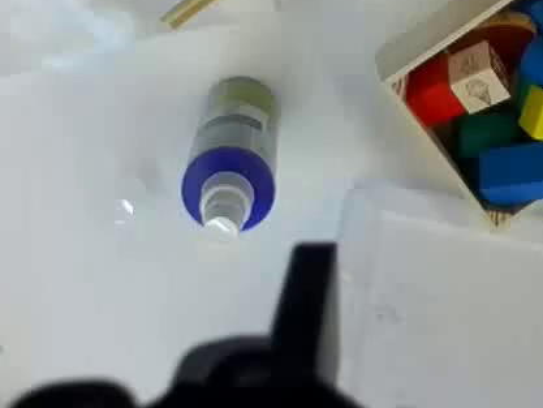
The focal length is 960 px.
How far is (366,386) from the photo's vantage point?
0.618 meters

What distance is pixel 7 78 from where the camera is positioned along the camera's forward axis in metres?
0.648

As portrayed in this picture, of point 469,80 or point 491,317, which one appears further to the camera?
point 491,317

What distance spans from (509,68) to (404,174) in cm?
10.7

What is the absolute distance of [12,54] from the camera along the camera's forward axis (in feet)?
2.090

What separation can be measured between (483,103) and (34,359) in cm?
37.9

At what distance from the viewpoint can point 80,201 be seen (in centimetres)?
68.4

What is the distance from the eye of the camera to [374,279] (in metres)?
0.636

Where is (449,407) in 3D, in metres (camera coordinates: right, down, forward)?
(0.119, 0.135, 0.630)

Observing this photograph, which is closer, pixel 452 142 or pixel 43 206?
pixel 452 142

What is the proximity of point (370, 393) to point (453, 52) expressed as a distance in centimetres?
22.8

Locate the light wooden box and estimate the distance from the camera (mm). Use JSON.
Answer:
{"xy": [464, 8], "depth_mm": 599}

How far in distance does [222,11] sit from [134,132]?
105 mm

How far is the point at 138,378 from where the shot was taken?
0.744m

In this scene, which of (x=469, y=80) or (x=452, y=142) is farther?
(x=452, y=142)

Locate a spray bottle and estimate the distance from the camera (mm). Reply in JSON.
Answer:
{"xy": [231, 155], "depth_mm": 522}

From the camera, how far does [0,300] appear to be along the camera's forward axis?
0.717m

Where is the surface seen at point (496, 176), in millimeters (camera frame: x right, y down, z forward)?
(145, -17, 602)

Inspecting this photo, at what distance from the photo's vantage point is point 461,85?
0.594m

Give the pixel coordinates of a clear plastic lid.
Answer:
(537, 338)
